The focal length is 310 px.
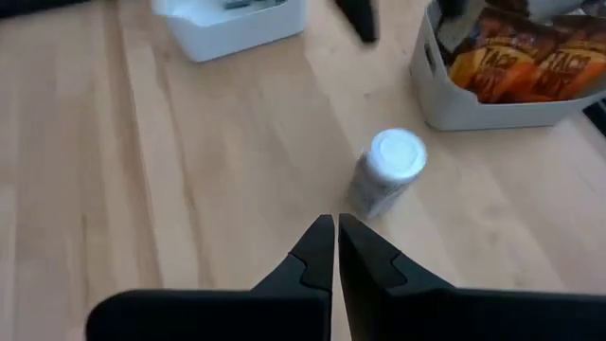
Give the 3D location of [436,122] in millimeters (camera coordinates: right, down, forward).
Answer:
(157, -59, 362)

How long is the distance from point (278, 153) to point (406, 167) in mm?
166

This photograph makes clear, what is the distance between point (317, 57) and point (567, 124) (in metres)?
0.329

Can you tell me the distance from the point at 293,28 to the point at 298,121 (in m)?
0.148

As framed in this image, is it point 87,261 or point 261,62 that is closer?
point 87,261

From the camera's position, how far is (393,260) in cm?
6.9

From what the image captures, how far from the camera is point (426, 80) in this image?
35.4cm

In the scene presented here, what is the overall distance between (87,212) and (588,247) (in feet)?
1.756

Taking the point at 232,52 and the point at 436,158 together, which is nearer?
the point at 436,158

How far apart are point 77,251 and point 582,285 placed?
51.4 cm

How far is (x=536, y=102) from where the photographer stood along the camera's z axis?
32.5 centimetres

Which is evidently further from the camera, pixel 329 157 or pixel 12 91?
pixel 12 91

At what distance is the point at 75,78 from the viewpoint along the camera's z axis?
405 mm

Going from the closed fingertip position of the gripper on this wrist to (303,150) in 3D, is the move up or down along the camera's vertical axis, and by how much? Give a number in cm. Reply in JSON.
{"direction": "up", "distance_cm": 4.5}

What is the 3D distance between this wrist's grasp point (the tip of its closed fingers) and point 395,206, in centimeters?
24.3

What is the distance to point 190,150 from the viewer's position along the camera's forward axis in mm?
362

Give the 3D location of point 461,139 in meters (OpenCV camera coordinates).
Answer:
(0.190, -0.039, 0.369)

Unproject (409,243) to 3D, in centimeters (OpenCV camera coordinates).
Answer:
(10.9, 7.5, 31.9)

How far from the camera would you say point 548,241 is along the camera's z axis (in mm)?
320

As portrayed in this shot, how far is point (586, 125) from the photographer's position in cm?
37.8

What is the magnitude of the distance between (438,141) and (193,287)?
0.318 meters

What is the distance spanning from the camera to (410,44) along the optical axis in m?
0.431

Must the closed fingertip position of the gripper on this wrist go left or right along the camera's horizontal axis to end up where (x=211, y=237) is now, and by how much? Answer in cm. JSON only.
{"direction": "left", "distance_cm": 10.8}

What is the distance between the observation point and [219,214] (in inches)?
13.01

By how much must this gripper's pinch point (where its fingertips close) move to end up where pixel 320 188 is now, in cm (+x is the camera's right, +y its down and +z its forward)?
(0.7, 0.0, 23.3)
